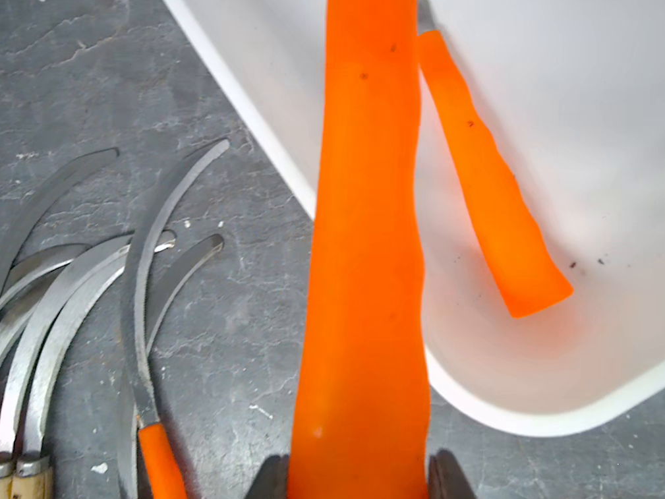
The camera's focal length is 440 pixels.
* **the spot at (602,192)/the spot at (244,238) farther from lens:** the spot at (244,238)
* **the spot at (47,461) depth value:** 30.0 cm
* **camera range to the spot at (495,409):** 16.8 cm
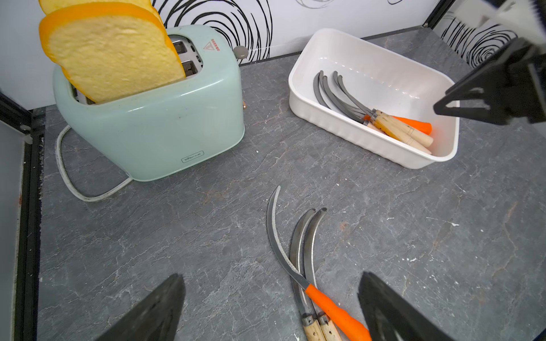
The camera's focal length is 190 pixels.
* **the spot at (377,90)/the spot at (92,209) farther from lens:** the spot at (377,90)
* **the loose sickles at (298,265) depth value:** 31.6 cm
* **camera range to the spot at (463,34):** 62.9 cm
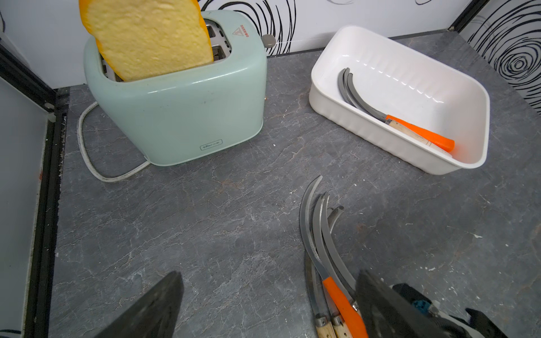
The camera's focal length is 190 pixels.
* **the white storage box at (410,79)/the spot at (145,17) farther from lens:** the white storage box at (410,79)
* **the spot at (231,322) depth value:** 27.0 cm
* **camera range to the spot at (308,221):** 33.5 cm
